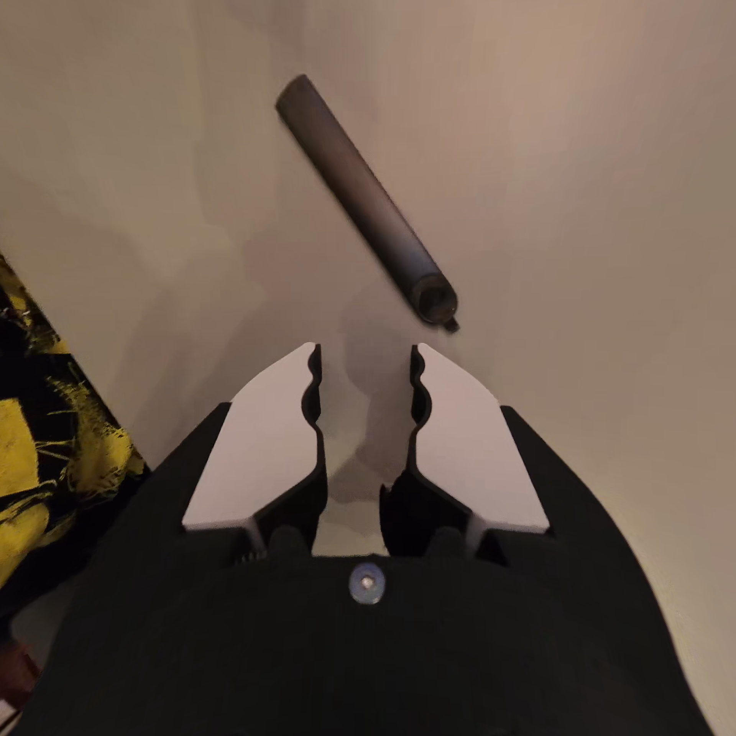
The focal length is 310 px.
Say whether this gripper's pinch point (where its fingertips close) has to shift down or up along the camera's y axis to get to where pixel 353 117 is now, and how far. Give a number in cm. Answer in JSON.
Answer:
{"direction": "up", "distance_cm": 10.5}

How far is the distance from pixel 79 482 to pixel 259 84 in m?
0.31

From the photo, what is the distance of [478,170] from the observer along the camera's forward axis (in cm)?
13.2

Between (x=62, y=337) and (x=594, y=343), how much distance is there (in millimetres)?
308

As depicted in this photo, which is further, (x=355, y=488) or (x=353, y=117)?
(x=355, y=488)

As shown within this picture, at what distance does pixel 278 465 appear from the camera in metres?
0.07

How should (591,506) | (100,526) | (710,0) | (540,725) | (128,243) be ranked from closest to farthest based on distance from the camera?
(540,725), (591,506), (710,0), (128,243), (100,526)

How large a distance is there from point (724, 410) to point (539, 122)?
0.453 feet

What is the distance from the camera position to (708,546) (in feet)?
0.44

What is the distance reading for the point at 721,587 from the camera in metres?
0.14

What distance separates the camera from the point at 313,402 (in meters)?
0.10

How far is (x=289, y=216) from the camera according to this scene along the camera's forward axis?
6.11 inches

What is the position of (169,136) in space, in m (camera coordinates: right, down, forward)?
(-0.105, -0.122, 0.163)

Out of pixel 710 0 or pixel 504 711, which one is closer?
pixel 504 711

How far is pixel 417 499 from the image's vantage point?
0.239 ft

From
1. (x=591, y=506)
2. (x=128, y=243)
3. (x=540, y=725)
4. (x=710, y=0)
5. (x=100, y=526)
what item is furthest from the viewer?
(x=100, y=526)

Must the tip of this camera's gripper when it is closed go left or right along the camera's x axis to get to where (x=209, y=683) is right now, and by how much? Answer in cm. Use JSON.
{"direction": "left", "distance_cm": 2.0}

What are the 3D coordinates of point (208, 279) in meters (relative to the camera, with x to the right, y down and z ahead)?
(-0.089, -0.049, 0.172)

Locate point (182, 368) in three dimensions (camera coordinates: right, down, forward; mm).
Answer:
(-112, 0, 186)

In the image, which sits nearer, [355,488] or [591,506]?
[591,506]

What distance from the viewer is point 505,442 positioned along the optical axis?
0.08 meters

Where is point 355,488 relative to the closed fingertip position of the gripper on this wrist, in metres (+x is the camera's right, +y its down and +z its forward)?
(-0.007, 0.075, 0.027)

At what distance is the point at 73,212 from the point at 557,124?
26.0cm

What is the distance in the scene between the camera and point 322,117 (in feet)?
0.47

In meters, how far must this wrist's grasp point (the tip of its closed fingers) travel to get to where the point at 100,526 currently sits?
0.31

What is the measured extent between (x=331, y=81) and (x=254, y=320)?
0.12m

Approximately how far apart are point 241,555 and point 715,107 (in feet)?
0.67
